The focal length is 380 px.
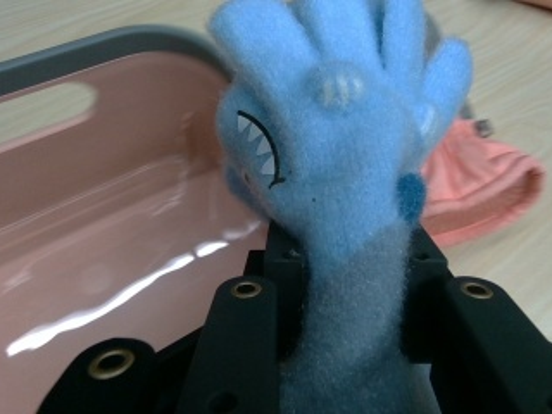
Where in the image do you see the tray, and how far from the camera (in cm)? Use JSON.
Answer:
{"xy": [69, 225], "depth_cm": 21.6}

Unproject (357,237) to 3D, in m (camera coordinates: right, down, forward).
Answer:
(0.018, 0.007, 0.081)

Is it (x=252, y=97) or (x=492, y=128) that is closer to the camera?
(x=252, y=97)

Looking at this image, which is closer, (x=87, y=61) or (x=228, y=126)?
(x=228, y=126)

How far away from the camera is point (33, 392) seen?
182 millimetres

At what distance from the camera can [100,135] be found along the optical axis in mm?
197

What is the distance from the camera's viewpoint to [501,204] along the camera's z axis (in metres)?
0.219

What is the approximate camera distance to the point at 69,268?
0.680 feet

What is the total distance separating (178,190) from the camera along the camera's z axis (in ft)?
0.762

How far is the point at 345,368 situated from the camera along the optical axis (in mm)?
73

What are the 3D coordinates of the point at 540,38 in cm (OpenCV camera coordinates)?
(25.5, -16.3, 33.9)

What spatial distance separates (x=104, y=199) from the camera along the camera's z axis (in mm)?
223

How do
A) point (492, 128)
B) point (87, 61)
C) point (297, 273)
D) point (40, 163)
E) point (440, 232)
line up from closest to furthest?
point (297, 273), point (87, 61), point (40, 163), point (440, 232), point (492, 128)

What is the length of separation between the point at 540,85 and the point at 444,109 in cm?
29.7

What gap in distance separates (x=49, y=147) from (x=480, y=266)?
0.817ft

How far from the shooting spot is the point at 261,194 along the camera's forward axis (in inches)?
3.65

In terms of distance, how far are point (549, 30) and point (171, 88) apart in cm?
37.6

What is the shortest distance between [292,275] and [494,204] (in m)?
0.190
